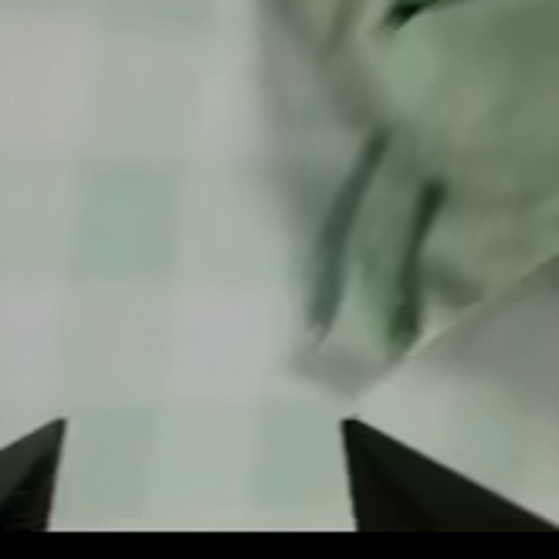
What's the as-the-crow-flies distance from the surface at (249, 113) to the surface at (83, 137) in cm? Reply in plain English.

6.2 cm

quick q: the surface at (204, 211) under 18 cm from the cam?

no

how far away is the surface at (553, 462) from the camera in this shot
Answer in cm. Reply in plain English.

The camera is 34.8 cm from the surface at (553, 462).

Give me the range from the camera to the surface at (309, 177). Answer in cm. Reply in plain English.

30.1 cm.

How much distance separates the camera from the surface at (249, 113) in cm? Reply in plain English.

About 28.9 cm from the camera.

